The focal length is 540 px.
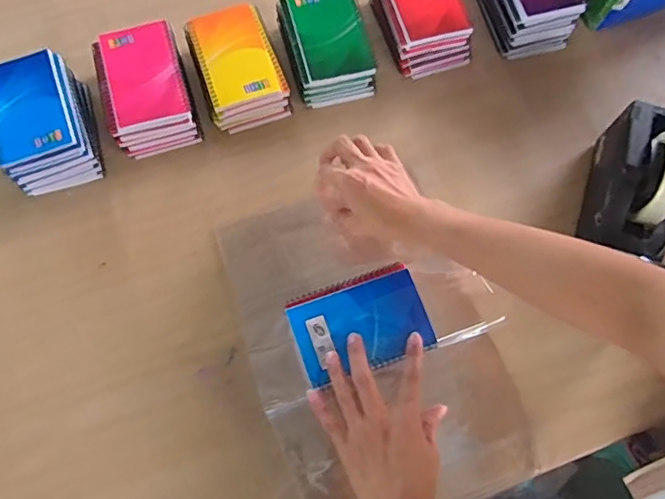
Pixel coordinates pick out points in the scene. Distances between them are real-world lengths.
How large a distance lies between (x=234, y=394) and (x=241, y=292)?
11.0 centimetres

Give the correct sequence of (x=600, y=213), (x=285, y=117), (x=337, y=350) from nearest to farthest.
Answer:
(x=337, y=350) → (x=600, y=213) → (x=285, y=117)

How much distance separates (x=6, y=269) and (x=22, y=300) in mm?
45

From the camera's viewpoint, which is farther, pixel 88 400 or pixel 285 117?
pixel 285 117

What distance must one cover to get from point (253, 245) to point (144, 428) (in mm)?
222

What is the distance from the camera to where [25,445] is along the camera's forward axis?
54.9 centimetres

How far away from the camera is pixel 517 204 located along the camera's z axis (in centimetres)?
64.8

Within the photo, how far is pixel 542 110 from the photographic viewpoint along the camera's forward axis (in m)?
0.702

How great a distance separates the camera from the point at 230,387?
573 mm

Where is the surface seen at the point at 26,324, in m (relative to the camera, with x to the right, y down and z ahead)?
(-0.335, 0.082, 0.597)

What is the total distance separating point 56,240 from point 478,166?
510 mm

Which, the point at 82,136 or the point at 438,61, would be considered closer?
the point at 82,136

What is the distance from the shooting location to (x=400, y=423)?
48.1 cm

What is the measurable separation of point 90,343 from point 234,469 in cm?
20.5

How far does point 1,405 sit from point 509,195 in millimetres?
603

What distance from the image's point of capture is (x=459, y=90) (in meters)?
0.708

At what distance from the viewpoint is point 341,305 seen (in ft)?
1.788

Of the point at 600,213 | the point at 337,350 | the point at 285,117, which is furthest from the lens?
the point at 285,117

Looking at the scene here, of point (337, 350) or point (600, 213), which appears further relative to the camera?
point (600, 213)

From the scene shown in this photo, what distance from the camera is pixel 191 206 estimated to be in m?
0.635

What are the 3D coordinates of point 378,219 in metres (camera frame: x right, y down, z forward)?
(0.045, -0.029, 0.534)

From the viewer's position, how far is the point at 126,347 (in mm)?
585

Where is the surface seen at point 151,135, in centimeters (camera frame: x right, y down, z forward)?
(-21.3, -13.3, 63.8)
